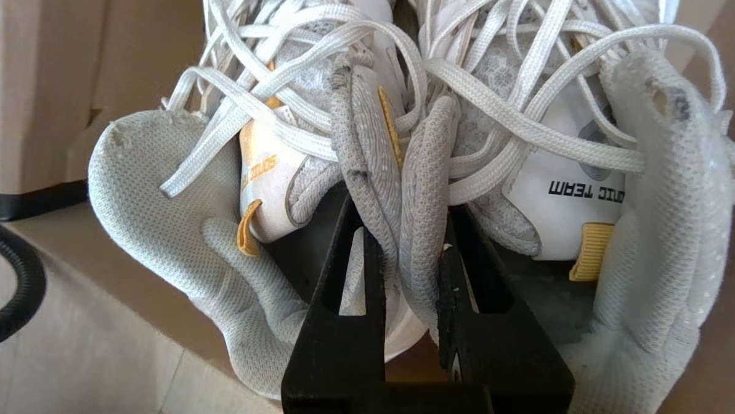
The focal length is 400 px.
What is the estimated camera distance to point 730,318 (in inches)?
8.21

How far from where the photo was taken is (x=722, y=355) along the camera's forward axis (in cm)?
21.3

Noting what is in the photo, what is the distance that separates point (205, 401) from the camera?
38.4 cm

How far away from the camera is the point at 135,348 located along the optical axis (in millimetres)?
417

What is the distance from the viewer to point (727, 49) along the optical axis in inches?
6.85

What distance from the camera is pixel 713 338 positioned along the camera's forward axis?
21.3 cm

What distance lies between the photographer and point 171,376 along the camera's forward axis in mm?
402
